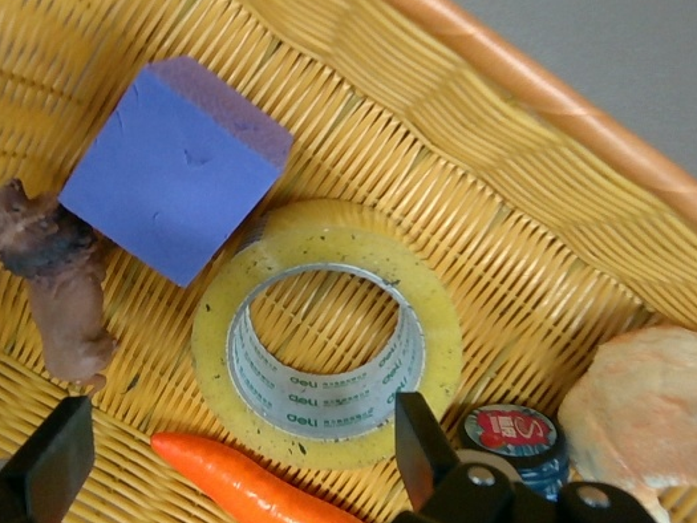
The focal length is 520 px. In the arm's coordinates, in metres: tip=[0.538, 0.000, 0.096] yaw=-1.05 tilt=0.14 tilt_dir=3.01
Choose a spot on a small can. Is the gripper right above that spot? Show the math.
Small can: at (511, 436)
Going straight down, the gripper lands at: (270, 297)
Offset right in the picture: about 0.111 m
Offset up in the picture: about -0.057 m
Picture right, in the arm's axes = (cos(yaw), sin(yaw)) = (cos(-1.05), sin(-1.05)) = (0.498, -0.867)
Picture up, in the arm's axes = (-sin(yaw), cos(yaw)) = (0.867, 0.498)
Move = offset right * picture right + offset up * picture up = 0.111 * (0.498, -0.867) + (-0.057) * (0.867, 0.498) = (0.006, -0.125) m
Goal = tip + move = (0.538, 0.000) + (0.006, -0.125) = (0.544, -0.125) m
Length of the move = sqrt(0.006^2 + (-0.125)^2) = 0.125 m
Lined up (within 0.02 m)? 0.125 >= 0.02, so no
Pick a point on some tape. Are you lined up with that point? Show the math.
Tape: at (327, 347)
Going straight down, the gripper lands at: (270, 297)
Offset right in the picture: about 0.028 m
Offset up in the picture: about -0.026 m
Picture right, in the arm's axes = (cos(yaw), sin(yaw)) = (cos(-1.05), sin(-1.05)) = (0.498, -0.867)
Picture up, in the arm's axes = (-sin(yaw), cos(yaw)) = (0.867, 0.498)
Move = offset right * picture right + offset up * picture up = 0.028 * (0.498, -0.867) + (-0.026) * (0.867, 0.498) = (-0.009, -0.037) m
Goal = tip + move = (0.538, 0.000) + (-0.009, -0.037) = (0.529, -0.037) m
Length of the move = sqrt((-0.009)^2 + (-0.037)^2) = 0.038 m
Lined up (within 0.02 m)? 0.038 >= 0.02, so no
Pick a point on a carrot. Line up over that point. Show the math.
Carrot: at (250, 483)
Going straight down, the gripper lands at: (270, 297)
Offset right in the picture: about -0.010 m
Offset up in the picture: about -0.097 m
Picture right, in the arm's axes = (cos(yaw), sin(yaw)) = (cos(-1.05), sin(-1.05)) = (0.498, -0.867)
Picture up, in the arm's axes = (-sin(yaw), cos(yaw)) = (0.867, 0.498)
Move = offset right * picture right + offset up * picture up = -0.010 * (0.498, -0.867) + (-0.097) * (0.867, 0.498) = (-0.089, -0.040) m
Goal = tip + move = (0.538, 0.000) + (-0.089, -0.040) = (0.449, -0.040) m
Length of the move = sqrt((-0.089)^2 + (-0.040)^2) = 0.098 m
Lined up before moving (within 0.02 m)? 0.098 >= 0.02, so no
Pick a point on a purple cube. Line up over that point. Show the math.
Purple cube: at (173, 182)
Going straight down, the gripper lands at: (270, 297)
Offset right in the picture: about -0.028 m
Offset up in the picture: about 0.067 m
Picture right, in the arm's axes = (cos(yaw), sin(yaw)) = (cos(-1.05), sin(-1.05)) = (0.498, -0.867)
Picture up, in the arm's axes = (-sin(yaw), cos(yaw)) = (0.867, 0.498)
Move = offset right * picture right + offset up * picture up = -0.028 * (0.498, -0.867) + 0.067 * (0.867, 0.498) = (0.044, 0.058) m
Goal = tip + move = (0.538, 0.000) + (0.044, 0.058) = (0.582, 0.058) m
Length of the move = sqrt(0.044^2 + 0.058^2) = 0.073 m
Lined up before moving (within 0.02 m)? 0.073 >= 0.02, so no
